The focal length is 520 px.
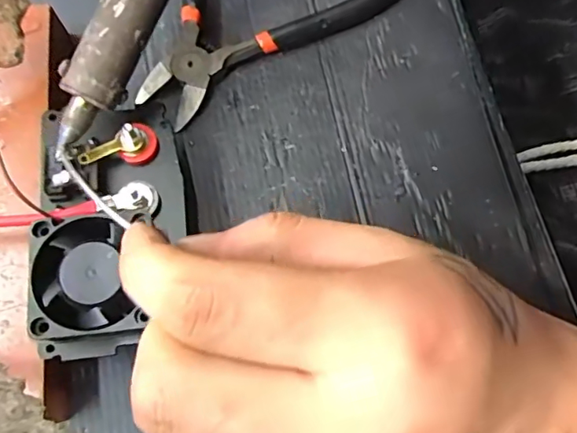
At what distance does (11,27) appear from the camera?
0.20 meters

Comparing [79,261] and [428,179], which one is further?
[428,179]

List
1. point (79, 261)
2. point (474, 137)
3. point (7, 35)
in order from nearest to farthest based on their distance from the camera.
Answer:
point (79, 261), point (7, 35), point (474, 137)

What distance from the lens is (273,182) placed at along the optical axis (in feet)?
0.74

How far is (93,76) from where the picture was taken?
0.586ft

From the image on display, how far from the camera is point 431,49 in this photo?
0.25 m

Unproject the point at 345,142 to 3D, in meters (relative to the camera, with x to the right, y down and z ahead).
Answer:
(0.026, -0.033, 0.233)

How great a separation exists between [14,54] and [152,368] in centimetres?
14.9

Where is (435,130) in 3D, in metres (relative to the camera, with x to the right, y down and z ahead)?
(0.066, -0.039, 0.235)

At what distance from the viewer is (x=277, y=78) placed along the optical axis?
0.24m

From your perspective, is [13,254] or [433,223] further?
[433,223]

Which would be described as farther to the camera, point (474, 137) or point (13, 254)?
point (474, 137)

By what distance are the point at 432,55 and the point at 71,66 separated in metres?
0.16

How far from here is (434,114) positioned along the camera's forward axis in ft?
0.78

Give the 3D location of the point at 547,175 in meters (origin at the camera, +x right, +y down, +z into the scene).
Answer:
(0.163, -0.026, 0.329)

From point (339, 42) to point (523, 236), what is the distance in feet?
0.40

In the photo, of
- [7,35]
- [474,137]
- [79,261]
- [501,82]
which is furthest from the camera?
[501,82]

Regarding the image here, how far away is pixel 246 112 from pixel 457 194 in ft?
0.33

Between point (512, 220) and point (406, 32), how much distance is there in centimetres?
10.1

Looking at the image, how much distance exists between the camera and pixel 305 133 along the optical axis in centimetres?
23.4

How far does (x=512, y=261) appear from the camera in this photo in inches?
8.59

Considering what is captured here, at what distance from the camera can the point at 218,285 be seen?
0.391 feet

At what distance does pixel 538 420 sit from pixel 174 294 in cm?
10.9
